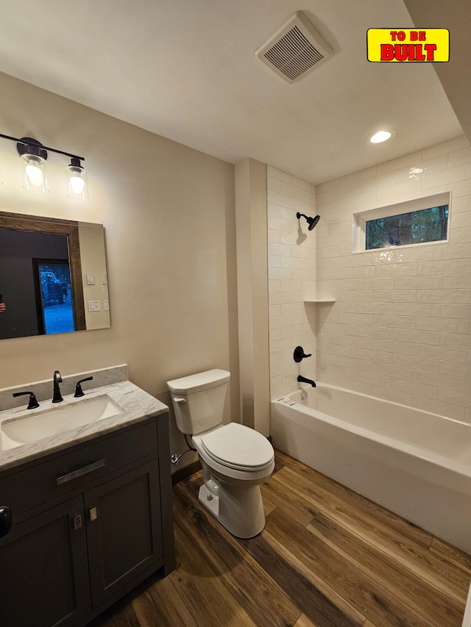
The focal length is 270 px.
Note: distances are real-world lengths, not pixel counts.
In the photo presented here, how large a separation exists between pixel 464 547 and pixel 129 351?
221cm

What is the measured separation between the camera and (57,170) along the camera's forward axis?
144cm

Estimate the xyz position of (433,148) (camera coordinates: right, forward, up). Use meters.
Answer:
(1.48, 2.02, 1.24)

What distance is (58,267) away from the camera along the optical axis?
1.46m

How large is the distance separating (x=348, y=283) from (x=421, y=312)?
66 centimetres

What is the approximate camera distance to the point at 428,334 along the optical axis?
2.12 metres

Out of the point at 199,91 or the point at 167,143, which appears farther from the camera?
the point at 167,143

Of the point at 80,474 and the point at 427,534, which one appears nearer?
the point at 80,474

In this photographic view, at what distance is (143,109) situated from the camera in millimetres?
1572

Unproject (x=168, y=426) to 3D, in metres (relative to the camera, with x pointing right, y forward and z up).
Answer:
(-0.32, 1.29, -0.55)

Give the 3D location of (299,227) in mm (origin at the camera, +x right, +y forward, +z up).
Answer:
(637, 2662, 852)

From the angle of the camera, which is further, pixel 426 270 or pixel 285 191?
pixel 285 191

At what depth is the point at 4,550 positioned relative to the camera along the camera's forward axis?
912mm

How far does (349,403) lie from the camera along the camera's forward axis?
8.50ft

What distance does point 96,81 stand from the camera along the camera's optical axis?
1.37 metres

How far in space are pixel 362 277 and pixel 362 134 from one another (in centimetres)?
114

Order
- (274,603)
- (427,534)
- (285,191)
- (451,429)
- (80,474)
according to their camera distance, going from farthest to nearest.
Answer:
1. (285,191)
2. (451,429)
3. (427,534)
4. (274,603)
5. (80,474)

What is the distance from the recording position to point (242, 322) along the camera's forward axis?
2.32m

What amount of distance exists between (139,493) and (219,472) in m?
0.46

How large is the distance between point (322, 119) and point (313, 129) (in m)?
0.11

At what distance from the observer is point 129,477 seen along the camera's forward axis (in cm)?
119

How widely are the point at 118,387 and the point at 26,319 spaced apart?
1.96 ft

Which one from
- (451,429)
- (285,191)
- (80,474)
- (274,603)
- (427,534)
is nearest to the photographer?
(80,474)
